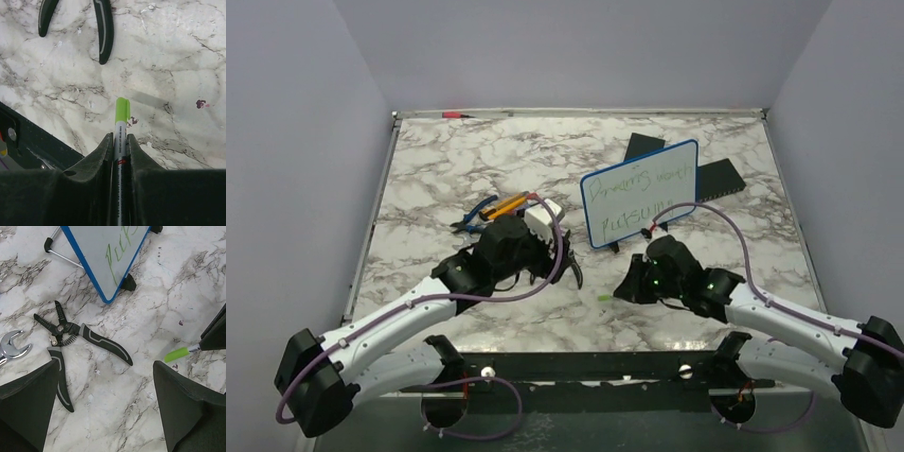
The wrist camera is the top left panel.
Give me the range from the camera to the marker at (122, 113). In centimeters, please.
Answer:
About 17.4 centimeters from the camera.
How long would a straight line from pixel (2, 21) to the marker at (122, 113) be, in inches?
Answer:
It comes to 11.8 inches.
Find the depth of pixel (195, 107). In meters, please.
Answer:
I'd say 0.172 meters.
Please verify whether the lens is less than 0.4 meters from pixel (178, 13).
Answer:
yes
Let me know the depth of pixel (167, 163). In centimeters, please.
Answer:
Depth: 20.5 centimeters.
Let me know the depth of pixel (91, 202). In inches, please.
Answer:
Close to 2.4 inches.
